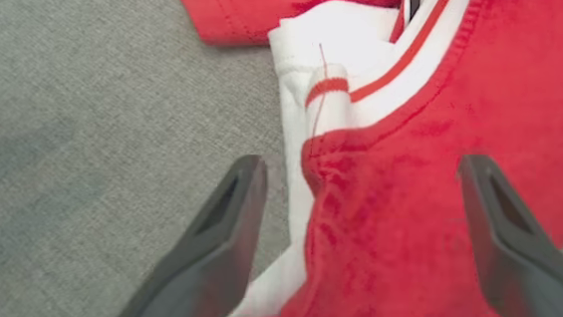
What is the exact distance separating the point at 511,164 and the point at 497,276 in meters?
0.06

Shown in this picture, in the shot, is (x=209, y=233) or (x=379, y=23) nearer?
(x=209, y=233)

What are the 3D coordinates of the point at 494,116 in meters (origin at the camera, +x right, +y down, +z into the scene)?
(0.063, -0.012, 0.140)

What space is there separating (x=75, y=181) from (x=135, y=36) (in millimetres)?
65

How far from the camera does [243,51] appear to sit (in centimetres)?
19.3

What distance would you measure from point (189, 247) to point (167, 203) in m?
0.09

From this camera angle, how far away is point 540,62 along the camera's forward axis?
0.14 m

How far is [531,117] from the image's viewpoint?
0.14 m

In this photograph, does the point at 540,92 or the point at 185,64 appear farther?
the point at 185,64

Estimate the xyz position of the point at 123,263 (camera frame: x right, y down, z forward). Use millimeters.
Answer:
(-48, 32, 161)

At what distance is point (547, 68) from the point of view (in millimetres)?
144

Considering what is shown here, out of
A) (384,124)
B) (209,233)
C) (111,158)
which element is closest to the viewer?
(209,233)

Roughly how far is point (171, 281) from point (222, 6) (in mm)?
145

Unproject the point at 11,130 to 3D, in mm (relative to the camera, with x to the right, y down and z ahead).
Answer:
(-100, -11, 195)

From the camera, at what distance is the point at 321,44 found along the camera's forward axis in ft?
0.53

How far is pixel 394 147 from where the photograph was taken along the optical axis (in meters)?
0.13

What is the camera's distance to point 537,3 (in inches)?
5.99

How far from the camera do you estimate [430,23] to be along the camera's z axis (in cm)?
15.2

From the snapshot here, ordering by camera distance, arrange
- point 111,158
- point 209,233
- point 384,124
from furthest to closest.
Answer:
point 111,158 > point 384,124 > point 209,233

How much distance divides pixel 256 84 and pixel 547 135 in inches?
3.99

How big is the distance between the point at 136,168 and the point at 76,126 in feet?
0.11

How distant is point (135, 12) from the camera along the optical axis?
0.21 metres
